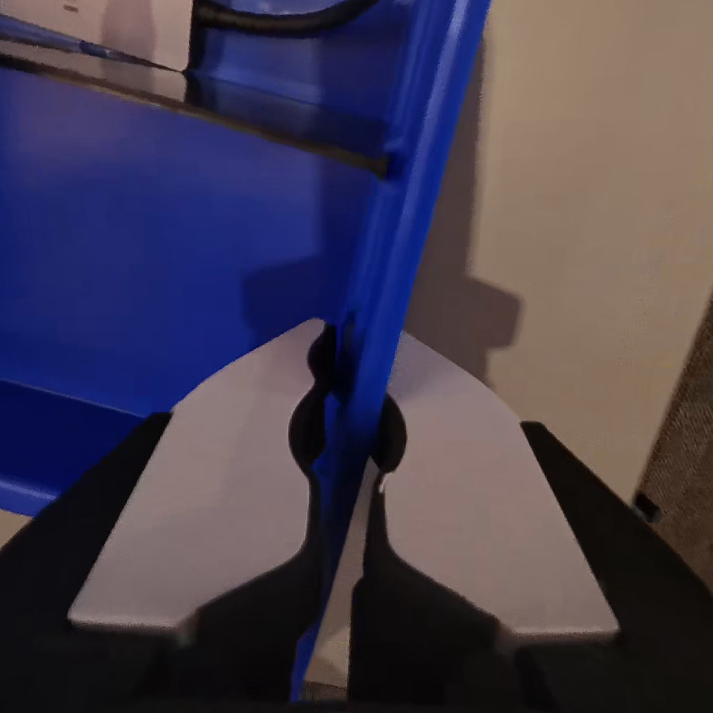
How far away from the viewer does the thin black divider at pixel column 258, row 130 sit, in cm? Return JSON.
Answer:
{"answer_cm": 11.9}
How far away from the viewer does point column 553, row 630 sit, in cm? Return JSON.
Answer:
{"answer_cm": 6.3}
How far away from the viewer does point column 700, row 612 sit, in cm? Return JSON.
Answer:
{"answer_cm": 6.6}
How far away from the viewer does point column 355, row 31 sit, in cm? Return JSON.
Answer:
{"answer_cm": 15.3}
How far away from the viewer does point column 211, row 297 sit, in cm? Return JSON.
Answer:
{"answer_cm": 19.6}
How far away from the viewer does point column 686, row 183 sit, in cm? Return JSON.
Answer:
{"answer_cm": 16.6}
How far off is point column 449, row 284 from whoever took this picture, in cm? Return JSON.
Answer:
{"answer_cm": 18.9}
